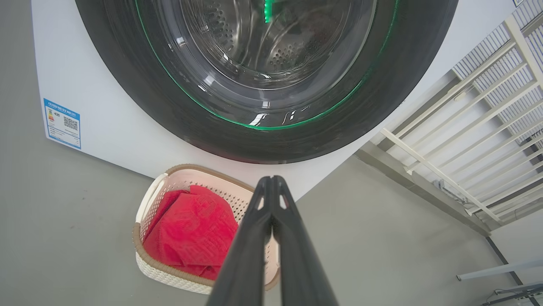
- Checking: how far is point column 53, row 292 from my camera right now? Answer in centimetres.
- 29.6 centimetres.
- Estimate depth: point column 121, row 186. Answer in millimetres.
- I'd say 456 millimetres.
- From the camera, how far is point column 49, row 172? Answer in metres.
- It's roughly 0.384 metres from the lens.
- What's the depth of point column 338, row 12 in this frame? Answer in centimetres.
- Maybe 30.7 centimetres.
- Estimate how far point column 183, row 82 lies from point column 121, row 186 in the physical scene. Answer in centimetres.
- They're about 29.2 centimetres apart.
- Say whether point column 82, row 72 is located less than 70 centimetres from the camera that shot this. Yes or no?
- Yes.
